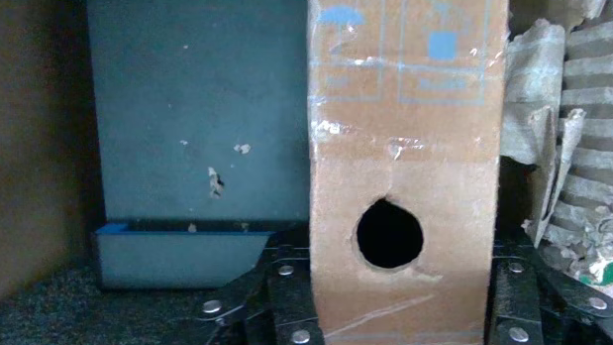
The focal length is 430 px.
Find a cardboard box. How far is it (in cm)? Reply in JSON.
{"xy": [400, 141], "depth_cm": 10.7}
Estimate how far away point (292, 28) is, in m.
0.279
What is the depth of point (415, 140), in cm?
10.7
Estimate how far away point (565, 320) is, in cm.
10.6
